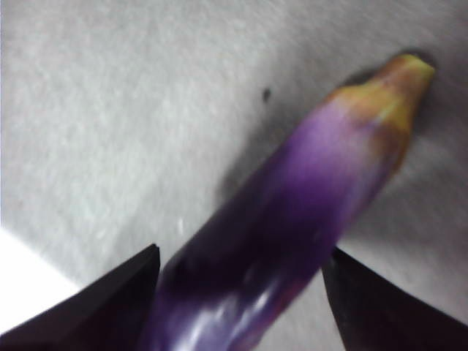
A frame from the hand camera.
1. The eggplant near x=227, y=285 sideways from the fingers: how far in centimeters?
0.5 cm to the left
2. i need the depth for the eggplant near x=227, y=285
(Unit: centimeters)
about 9.2 cm
